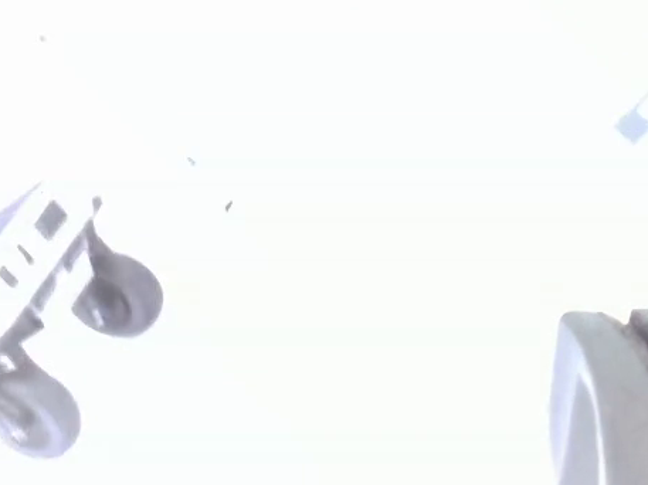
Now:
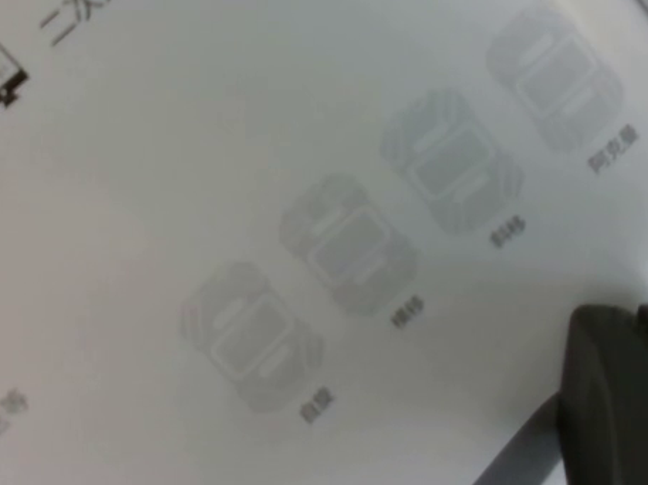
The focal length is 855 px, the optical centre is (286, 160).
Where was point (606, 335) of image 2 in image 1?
on the gripper
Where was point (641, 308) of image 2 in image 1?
on the gripper
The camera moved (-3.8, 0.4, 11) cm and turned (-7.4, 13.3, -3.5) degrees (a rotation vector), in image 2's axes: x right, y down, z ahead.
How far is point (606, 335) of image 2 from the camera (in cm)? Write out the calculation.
Same point in image 1: it moves with the camera, so can't triangulate
Depth ≈ 10.1 cm
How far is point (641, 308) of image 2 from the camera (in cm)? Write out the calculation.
Same point in image 1: it moves with the camera, so can't triangulate
Depth ≈ 11.0 cm
